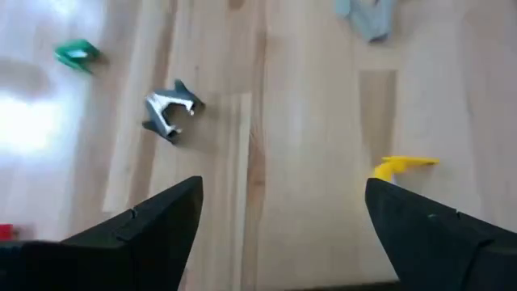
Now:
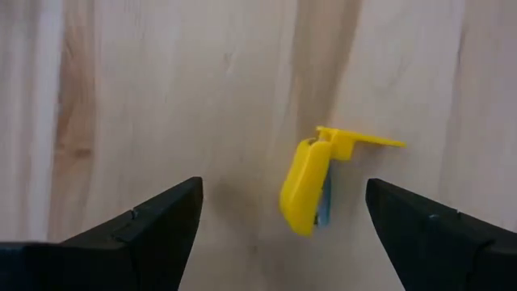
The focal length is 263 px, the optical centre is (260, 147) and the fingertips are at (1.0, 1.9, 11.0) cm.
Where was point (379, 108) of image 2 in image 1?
[419, 143]
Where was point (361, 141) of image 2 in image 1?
[410, 161]
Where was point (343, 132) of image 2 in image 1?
[397, 157]
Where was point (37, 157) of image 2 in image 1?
[239, 187]
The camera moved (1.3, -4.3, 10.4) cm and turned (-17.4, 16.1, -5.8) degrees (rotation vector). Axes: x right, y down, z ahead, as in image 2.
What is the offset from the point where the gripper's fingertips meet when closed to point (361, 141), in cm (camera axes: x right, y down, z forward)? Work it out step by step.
In image 1: (410, 161)
Lens distortion: small
Corrected for the turn = (410, 161) rotated by (17.4, -16.1, 5.8) degrees = (327, 93)
Disparity in y = 93 − 141 = -48 px
Pixels from centre = 93 − 147 = -54 px
Depth = (focal length × move down − pixels from centre × move ahead) ÷ disparity = (263 × (-4.3) − (-54) × 10.4) ÷ (-48) = (-1130.9 − (-561.6)) ÷ (-48) = -569.3 ÷ (-48) = 11.9 cm
Right of the camera = (x − centre x) × depth ÷ focal length = (361 − 260) × 11.9 ÷ 263 = 4.6 cm
Down from the camera = (y − centre y) × depth ÷ focal length = (141 − 147) × 11.9 ÷ 263 = -0.3 cm
Offset = (right, down, depth) − fingertips = (4.6, -0.3, 11.9) − (1.0, 1.9, 11.0) = (3.6, -2.2, 0.9) cm
Would closing now pinch that exact spot? no
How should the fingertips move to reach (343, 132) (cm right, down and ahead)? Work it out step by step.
In image 1: (397, 157)
Lens distortion: small
Corrected for the turn = (397, 157) rotated by (17.4, -16.1, 5.8) degrees = (317, 88)
Disparity in y = 88 − 132 = -44 px
Pixels from centre = 88 − 147 = -59 px
Depth = (focal length × move down − pixels from centre × move ahead) ÷ disparity = (263 × (-4.3) − (-59) × 10.4) ÷ (-44) = (-1130.9 − (-613.6)) ÷ (-44) = -517.3 ÷ (-44) = 11.8 cm
Right of the camera = (x − centre x) × depth ÷ focal length = (343 − 260) × 11.8 ÷ 263 = 3.7 cm
Down from the camera = (y − centre y) × depth ÷ focal length = (132 − 147) × 11.8 ÷ 263 = -0.7 cm
Offset = (right, down, depth) − fingertips = (3.7, -0.7, 11.8) − (1.0, 1.9, 11.0) = (2.7, -2.6, 0.8) cm
Would closing now pinch that exact spot? no
